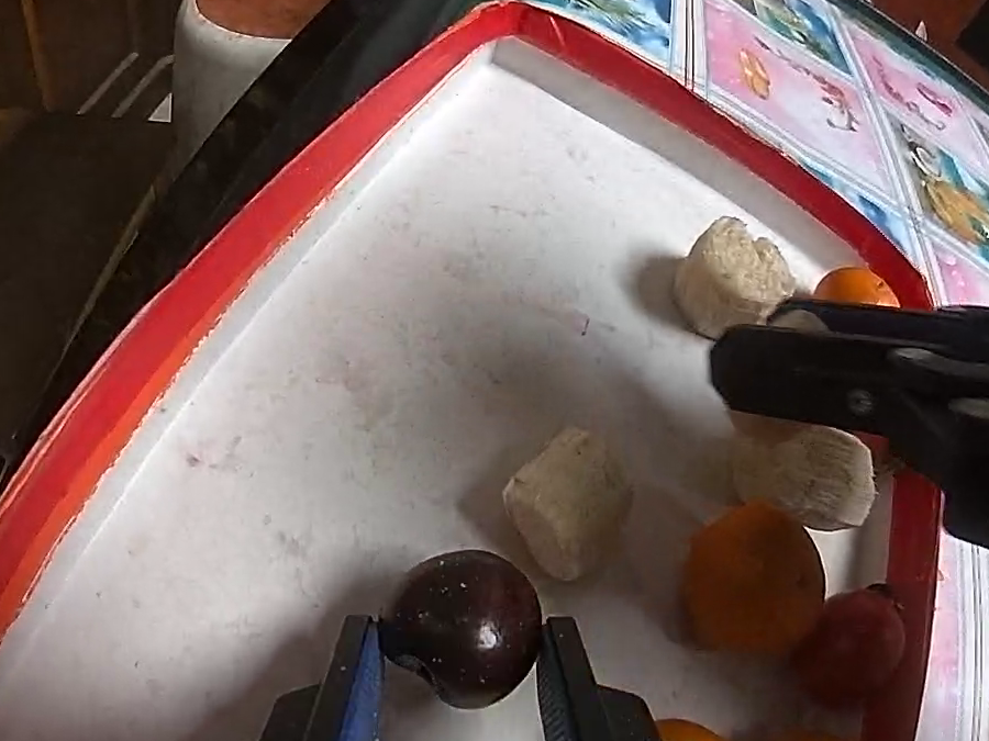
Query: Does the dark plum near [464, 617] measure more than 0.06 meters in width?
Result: No
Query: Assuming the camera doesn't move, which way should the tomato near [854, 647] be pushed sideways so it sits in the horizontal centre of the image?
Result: Left
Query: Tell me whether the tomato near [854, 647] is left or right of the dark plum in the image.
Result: Right
